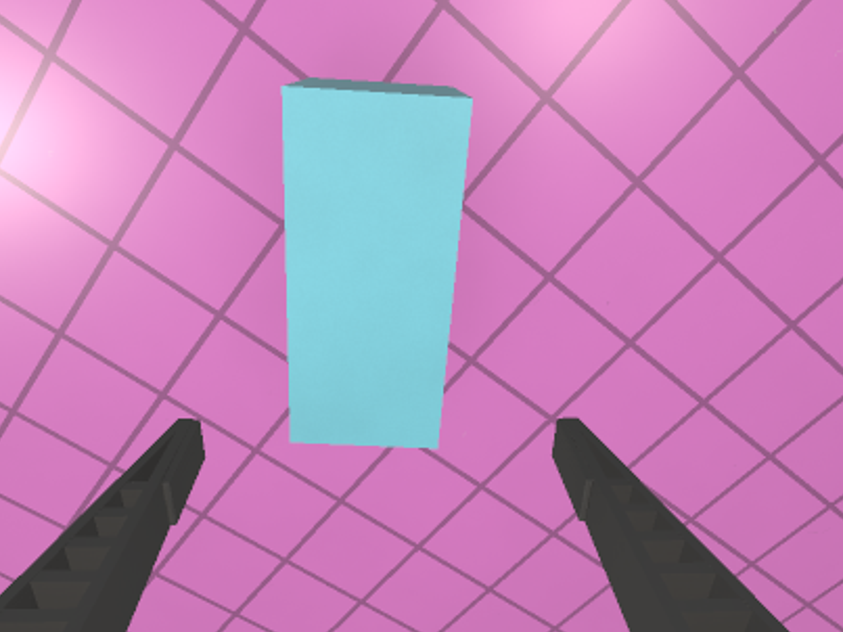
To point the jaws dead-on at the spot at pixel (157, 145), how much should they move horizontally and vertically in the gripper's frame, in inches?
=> left by 2.7, up by 2.0
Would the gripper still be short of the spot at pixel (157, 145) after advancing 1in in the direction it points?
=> yes
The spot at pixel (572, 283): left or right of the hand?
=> right
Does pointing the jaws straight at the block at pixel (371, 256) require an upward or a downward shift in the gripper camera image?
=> up
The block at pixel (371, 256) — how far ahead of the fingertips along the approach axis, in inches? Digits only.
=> 1.4
